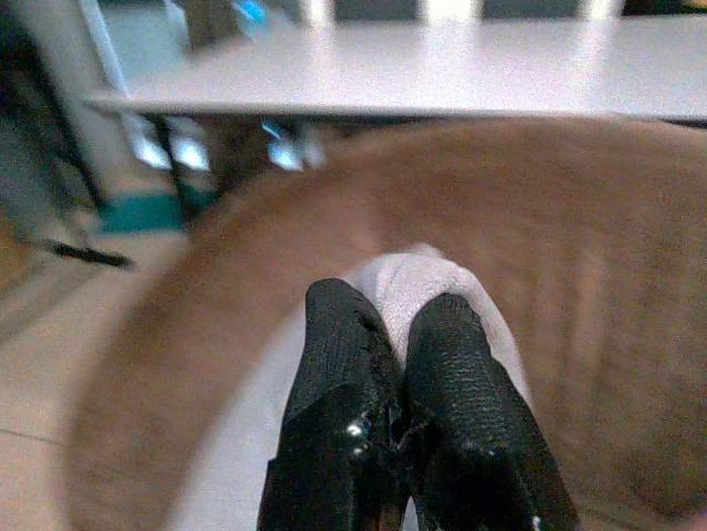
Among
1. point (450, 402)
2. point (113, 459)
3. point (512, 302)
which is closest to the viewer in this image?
point (450, 402)

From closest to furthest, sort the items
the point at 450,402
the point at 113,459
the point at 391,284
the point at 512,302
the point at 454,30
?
the point at 450,402
the point at 391,284
the point at 113,459
the point at 512,302
the point at 454,30

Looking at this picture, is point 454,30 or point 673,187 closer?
point 673,187

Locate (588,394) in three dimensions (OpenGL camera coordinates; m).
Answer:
(0.214, -0.121, -0.408)

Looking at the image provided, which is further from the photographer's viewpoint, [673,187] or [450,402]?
[673,187]

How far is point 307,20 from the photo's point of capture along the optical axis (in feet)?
3.516

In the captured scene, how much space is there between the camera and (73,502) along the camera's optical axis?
33.2 centimetres

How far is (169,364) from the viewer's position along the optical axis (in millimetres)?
352

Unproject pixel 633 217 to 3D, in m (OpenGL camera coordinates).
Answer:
(0.240, 0.039, -0.383)

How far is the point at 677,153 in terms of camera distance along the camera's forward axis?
39.0 centimetres

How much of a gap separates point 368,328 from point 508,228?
14.23 inches

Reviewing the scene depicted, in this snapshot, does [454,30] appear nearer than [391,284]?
No

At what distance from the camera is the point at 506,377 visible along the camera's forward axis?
6.6cm

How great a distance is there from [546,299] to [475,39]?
2.060 feet

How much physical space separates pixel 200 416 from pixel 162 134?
482mm

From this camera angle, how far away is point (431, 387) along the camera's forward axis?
0.063 m

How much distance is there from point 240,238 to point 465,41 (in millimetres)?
656

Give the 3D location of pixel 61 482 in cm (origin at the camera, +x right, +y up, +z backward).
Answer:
(-22.1, -16.6, -33.5)

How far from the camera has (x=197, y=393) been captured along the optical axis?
35.8 cm

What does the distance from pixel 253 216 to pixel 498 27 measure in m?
0.759

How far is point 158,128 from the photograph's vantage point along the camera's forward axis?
670 millimetres

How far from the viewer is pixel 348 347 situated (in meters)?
0.069

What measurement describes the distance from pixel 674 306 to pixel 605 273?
5.8cm
